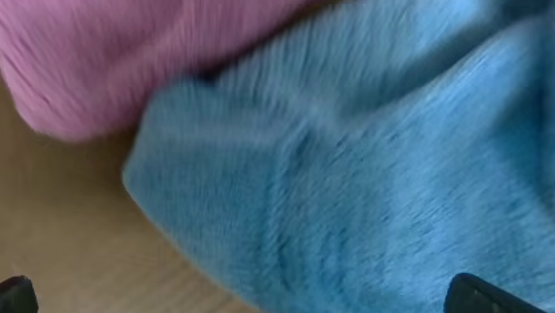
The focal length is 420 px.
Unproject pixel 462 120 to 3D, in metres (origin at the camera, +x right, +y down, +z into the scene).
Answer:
(0.074, -0.015, 0.179)

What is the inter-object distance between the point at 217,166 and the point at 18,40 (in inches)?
3.52

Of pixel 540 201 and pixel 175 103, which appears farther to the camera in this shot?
pixel 540 201

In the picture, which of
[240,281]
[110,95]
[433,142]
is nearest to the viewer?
[240,281]

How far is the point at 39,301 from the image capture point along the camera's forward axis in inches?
6.11

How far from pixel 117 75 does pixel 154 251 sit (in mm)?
71

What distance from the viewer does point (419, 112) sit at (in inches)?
6.77

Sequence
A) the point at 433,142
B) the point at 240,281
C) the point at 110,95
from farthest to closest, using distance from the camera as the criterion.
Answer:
the point at 433,142 > the point at 110,95 > the point at 240,281

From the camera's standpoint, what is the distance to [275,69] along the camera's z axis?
16.4 centimetres

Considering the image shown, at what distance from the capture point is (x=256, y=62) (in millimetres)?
163

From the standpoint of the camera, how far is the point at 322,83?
0.170m

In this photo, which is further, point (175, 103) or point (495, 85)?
point (495, 85)

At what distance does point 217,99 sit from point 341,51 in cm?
5.8

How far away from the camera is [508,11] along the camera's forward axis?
0.201 m

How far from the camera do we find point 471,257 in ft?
0.571

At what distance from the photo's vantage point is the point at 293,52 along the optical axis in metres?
0.168

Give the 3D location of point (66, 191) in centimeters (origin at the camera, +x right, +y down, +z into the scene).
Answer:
(-8.5, 1.4, 16.2)

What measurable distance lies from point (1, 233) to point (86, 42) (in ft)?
0.269

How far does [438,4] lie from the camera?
18.6 centimetres

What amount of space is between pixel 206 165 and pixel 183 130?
1.6cm

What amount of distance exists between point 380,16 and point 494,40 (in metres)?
0.049

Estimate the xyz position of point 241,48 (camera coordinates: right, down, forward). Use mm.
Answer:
(-14, -42, 164)

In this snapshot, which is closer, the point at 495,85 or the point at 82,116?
the point at 82,116
